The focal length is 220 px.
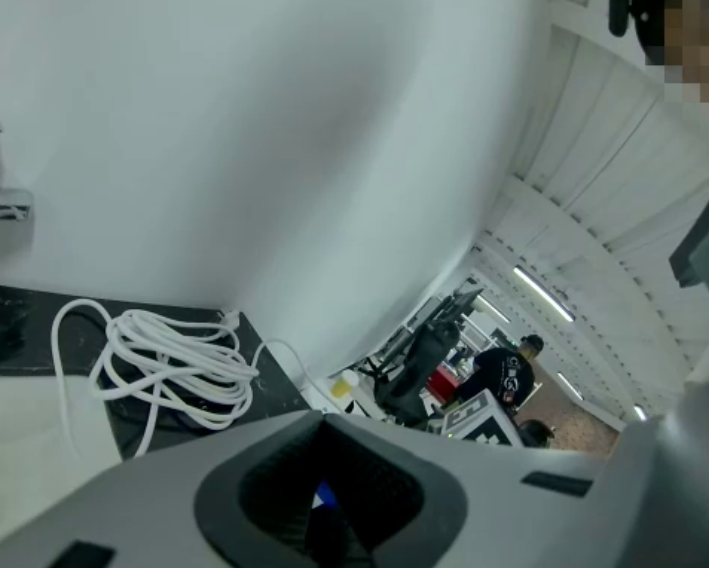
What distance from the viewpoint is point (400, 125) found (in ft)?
2.234

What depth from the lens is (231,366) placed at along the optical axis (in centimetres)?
34.0

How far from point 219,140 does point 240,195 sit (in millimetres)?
127

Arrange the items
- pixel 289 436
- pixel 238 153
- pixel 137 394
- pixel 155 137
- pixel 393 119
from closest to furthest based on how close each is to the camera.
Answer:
pixel 289 436, pixel 137 394, pixel 155 137, pixel 238 153, pixel 393 119

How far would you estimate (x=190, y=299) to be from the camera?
47.8 cm

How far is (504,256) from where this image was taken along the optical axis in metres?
4.829

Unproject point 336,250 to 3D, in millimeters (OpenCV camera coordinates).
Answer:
(-68, -131, 869)

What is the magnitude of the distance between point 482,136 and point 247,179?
5.108ft

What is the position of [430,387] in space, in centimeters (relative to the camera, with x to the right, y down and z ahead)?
(125.1, 163.8, 334.7)

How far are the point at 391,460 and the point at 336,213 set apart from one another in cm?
73.7

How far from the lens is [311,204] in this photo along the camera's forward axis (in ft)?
2.040

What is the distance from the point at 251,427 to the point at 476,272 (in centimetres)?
627.3

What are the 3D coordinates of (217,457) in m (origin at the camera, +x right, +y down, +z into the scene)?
(-0.043, 0.056, 0.052)

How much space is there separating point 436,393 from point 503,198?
3.557m

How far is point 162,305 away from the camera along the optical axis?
1.365ft

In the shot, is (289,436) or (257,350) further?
(257,350)

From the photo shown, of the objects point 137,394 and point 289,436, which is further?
point 137,394

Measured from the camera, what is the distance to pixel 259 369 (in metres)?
0.472

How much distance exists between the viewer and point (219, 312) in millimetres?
549

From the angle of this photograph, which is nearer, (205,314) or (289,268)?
(205,314)

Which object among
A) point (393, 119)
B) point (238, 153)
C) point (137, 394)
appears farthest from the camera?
point (393, 119)

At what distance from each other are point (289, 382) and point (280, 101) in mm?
631

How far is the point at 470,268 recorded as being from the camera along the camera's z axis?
5492mm
